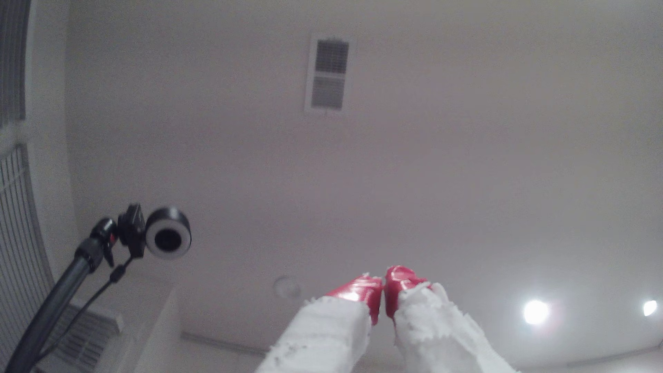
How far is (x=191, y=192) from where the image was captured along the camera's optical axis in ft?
3.603

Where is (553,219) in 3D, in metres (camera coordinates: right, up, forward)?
(0.574, -0.069, 1.070)

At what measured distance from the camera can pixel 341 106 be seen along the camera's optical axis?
978 mm

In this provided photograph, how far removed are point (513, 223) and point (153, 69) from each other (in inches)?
41.03

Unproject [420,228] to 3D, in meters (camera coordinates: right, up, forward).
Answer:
(0.188, -0.086, 1.101)

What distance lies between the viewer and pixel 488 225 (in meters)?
1.088

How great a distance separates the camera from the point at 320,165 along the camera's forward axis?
3.433 ft

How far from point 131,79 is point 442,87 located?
801mm

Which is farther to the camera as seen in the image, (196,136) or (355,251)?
(355,251)

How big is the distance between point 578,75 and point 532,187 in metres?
0.334

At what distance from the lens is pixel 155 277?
123.1cm

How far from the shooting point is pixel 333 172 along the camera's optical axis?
1052 millimetres

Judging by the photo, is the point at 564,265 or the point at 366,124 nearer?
the point at 366,124

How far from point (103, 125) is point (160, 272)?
503mm

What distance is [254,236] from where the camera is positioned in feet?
3.748

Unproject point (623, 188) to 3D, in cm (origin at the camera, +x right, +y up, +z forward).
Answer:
(81.9, 1.9, 101.2)

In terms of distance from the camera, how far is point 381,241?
3.683 ft

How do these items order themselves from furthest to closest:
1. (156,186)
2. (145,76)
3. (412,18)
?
(156,186)
(145,76)
(412,18)

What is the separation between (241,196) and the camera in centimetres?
109.4

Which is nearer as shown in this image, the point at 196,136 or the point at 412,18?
the point at 412,18

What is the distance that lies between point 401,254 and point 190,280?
2.125 feet

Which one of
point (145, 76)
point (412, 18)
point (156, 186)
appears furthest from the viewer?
point (156, 186)

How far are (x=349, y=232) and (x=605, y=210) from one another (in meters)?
0.767
